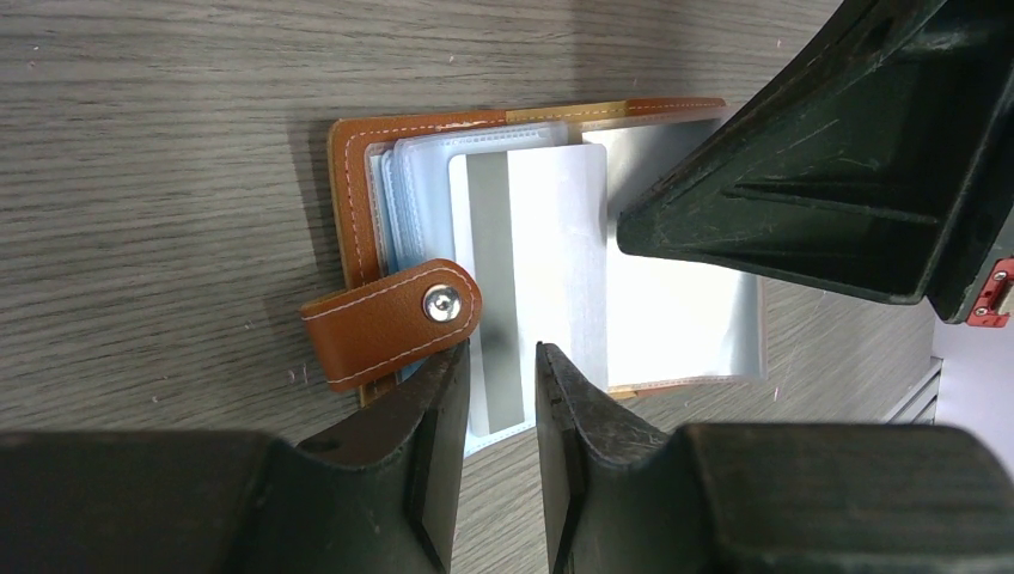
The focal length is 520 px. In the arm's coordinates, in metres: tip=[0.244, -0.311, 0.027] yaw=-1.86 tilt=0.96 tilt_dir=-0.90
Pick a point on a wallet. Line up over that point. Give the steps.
Wallet: at (371, 328)
Where the gripper would land: (488, 349)
Error right in the image ≈ -0.040 m
Error up in the image ≈ 0.013 m
Image right, in the arm's axes = (cos(yaw), sin(yaw)) = (cos(-1.86), sin(-1.86)) = (-0.285, -0.958)
Image up, in the arm's axes = (-sin(yaw), cos(yaw)) = (0.958, -0.285)
Move = error right · image right + error up · image up = -0.040 · (-0.285, -0.958) + 0.013 · (0.958, -0.285) = (0.024, 0.035) m
Target = tip + move = (0.244, -0.311) + (0.024, 0.035) = (0.268, -0.276) m
Distance to move = √(0.024² + 0.035²) = 0.042 m
Lined up before the move (within 0.02 m)? 0.042 ≥ 0.02, so no
